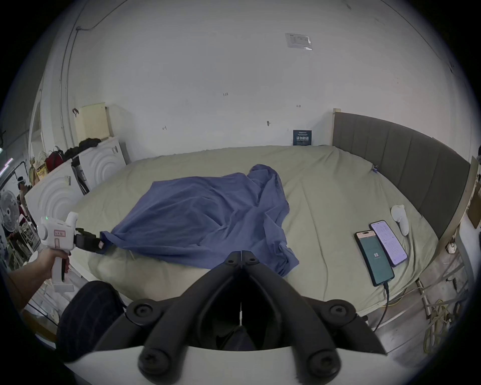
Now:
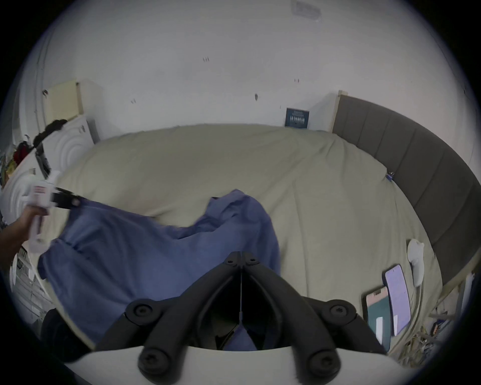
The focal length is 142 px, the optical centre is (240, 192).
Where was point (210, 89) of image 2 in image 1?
[231, 119]
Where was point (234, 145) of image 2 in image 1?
[257, 161]
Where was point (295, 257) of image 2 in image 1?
[305, 213]
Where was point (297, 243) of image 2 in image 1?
[305, 207]
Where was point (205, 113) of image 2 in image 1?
[228, 139]
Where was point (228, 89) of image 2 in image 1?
[246, 119]
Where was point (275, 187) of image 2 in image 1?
[289, 183]
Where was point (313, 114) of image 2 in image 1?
[315, 132]
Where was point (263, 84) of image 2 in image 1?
[273, 112]
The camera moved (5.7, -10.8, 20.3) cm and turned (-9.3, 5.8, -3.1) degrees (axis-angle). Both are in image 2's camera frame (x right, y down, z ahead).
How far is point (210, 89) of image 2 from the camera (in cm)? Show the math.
Same point in image 1: (231, 119)
Lens distortion: too large to triangulate
Depth by eye ≈ 79.9 cm
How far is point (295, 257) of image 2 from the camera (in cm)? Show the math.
Same point in image 1: (305, 213)
Lens distortion: too large to triangulate
Depth by eye ≈ 22.1 cm
